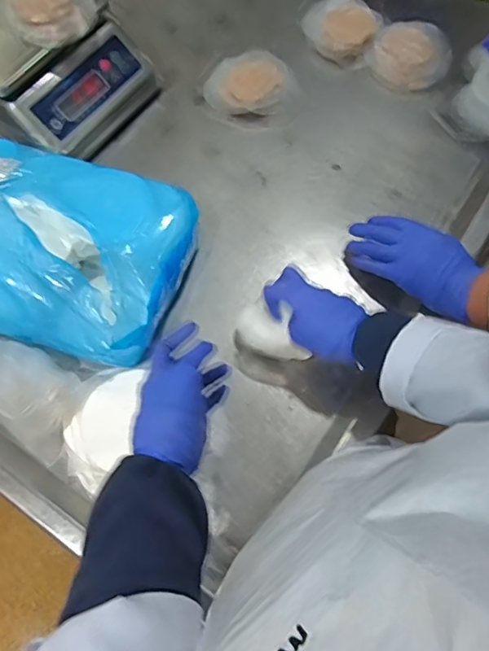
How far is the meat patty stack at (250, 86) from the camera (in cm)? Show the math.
Edges: (203, 84), (287, 84)
Real size ~ 13.4 cm
Apparent size = 287 - 203 = 84 px
Focal length ~ 500 px
Distance from the camera = focal length * real size / apparent size = 500 * 13.4 / 84 = 79.8 cm
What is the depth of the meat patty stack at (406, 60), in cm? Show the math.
Edges: (371, 55), (452, 55)
Real size ~ 13.2 cm
Apparent size = 452 - 371 = 81 px
Distance from the camera = focal length * real size / apparent size = 500 * 13.2 / 81 = 81.5 cm
